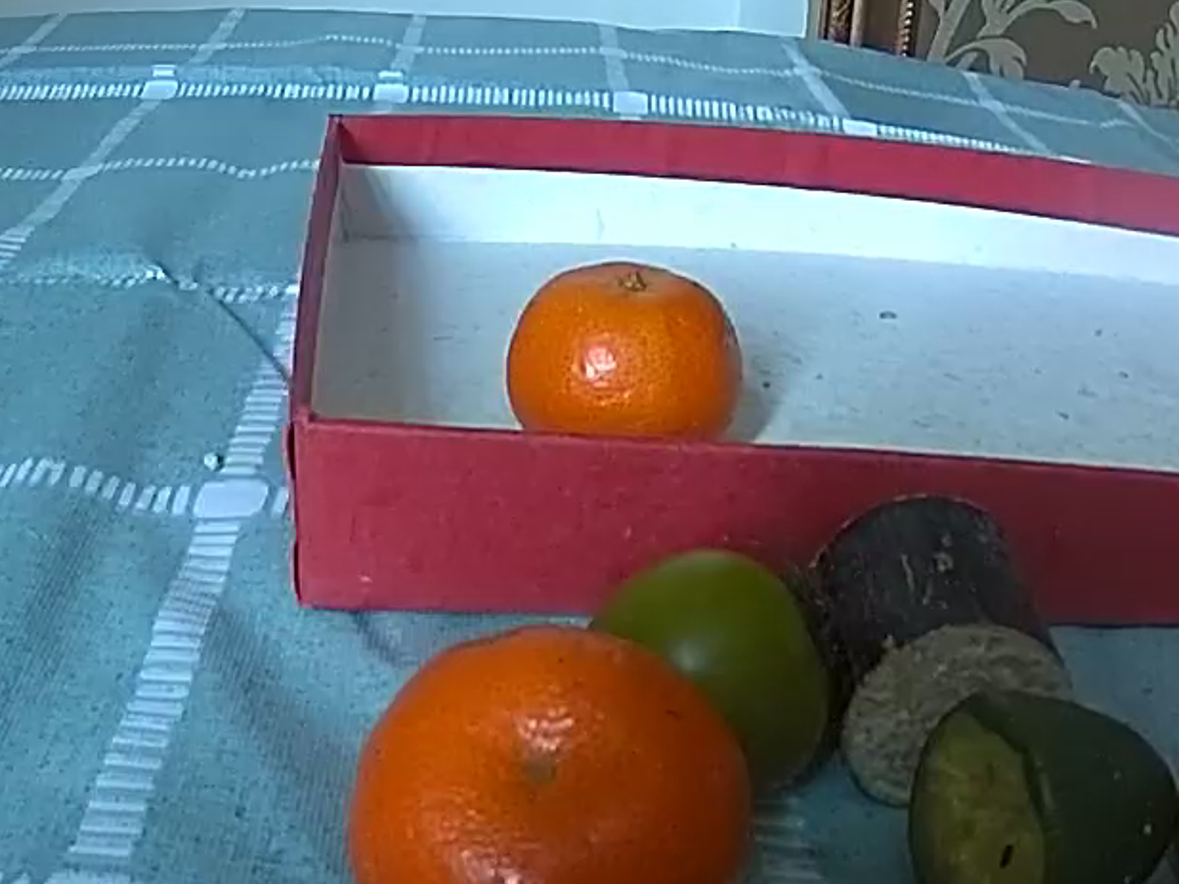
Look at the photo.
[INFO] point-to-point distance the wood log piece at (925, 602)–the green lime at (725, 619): 3.0 centimetres
